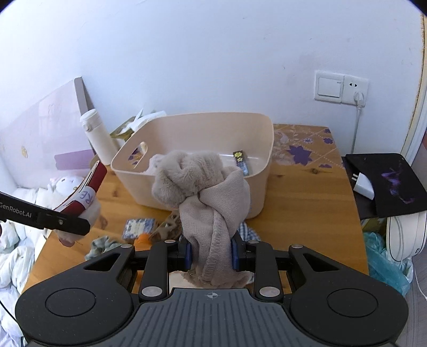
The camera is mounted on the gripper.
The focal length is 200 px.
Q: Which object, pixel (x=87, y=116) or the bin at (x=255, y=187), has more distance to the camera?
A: Pixel (x=87, y=116).
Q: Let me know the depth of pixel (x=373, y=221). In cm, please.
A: Roughly 40.5 cm.
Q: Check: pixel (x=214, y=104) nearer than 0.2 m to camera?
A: No.
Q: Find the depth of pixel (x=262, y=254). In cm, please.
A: Its depth is about 8.5 cm.
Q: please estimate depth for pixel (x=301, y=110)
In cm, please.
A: Estimated at 50.9 cm.
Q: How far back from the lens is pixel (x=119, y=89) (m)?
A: Approximately 0.575 m.
